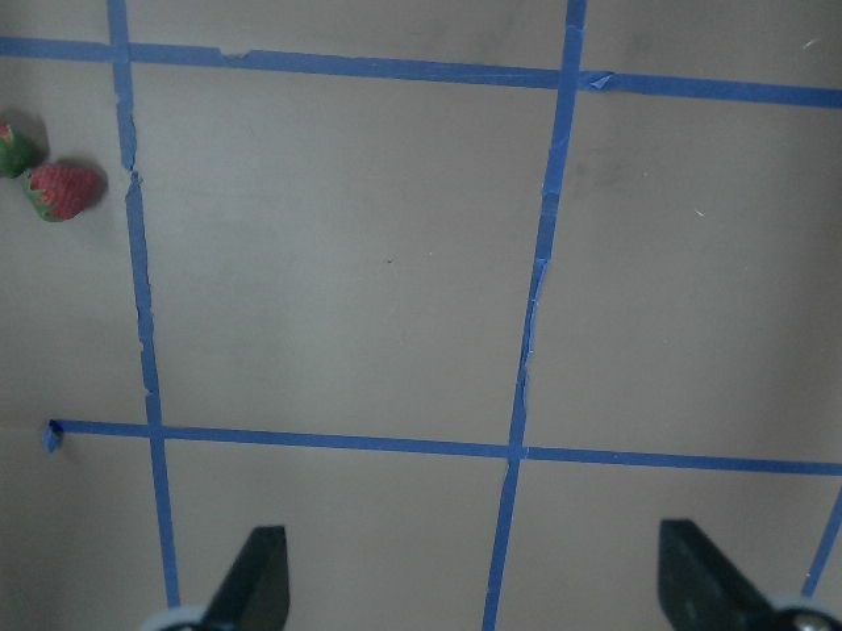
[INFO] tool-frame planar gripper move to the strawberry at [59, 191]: Left: 8.4 inches, up: 4.3 inches.
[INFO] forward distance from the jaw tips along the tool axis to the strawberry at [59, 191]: 7.3 inches.
